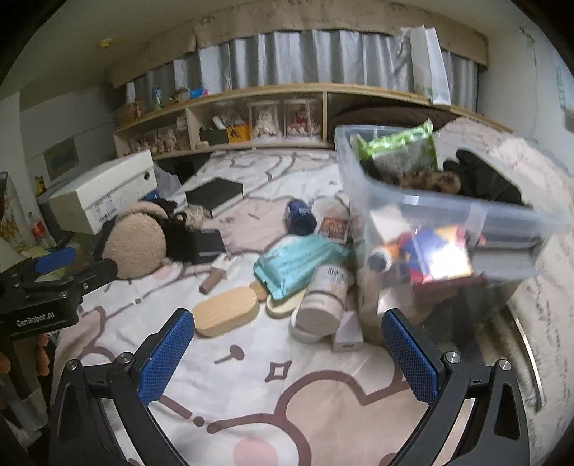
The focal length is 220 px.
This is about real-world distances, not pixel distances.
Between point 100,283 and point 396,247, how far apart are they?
0.858 ft

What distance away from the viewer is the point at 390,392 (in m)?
0.180

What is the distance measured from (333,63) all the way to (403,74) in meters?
0.397

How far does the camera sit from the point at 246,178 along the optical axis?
64.8 cm

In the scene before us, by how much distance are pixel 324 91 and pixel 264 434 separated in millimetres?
1051

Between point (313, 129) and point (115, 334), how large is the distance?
1057mm

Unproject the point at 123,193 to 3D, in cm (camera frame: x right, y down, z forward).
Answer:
(-42.2, -13.5, 43.7)

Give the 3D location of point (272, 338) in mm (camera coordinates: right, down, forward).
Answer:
(-19, 113, 251)

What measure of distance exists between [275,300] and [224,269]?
0.343 feet

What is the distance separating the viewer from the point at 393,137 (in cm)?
35.2

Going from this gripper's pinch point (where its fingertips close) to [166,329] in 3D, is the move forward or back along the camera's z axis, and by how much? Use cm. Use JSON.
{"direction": "back", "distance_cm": 4.4}

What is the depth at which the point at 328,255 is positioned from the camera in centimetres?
30.6

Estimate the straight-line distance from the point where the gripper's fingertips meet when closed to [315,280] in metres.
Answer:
0.128

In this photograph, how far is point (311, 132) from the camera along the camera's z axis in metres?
0.954

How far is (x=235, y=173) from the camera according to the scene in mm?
680

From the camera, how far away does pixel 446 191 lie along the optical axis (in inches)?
8.78

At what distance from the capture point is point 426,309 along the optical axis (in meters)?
0.187

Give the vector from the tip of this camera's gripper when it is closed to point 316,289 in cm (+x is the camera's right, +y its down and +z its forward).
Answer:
(2.9, 1.2, 10.8)

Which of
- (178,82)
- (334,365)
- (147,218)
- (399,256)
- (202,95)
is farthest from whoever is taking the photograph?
(178,82)

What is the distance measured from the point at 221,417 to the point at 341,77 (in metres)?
1.393

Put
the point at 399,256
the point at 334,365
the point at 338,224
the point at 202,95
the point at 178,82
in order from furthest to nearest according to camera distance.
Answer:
the point at 178,82, the point at 202,95, the point at 338,224, the point at 334,365, the point at 399,256

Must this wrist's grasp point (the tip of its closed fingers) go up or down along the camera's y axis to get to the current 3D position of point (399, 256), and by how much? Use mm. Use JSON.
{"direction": "up", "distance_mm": 27}

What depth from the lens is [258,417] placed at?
0.554 ft

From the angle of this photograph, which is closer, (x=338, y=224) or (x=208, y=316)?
(x=208, y=316)

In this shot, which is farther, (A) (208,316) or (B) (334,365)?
(A) (208,316)

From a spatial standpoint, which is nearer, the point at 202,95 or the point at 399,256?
the point at 399,256

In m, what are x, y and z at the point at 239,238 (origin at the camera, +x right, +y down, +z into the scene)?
(-0.095, -0.014, 0.418)
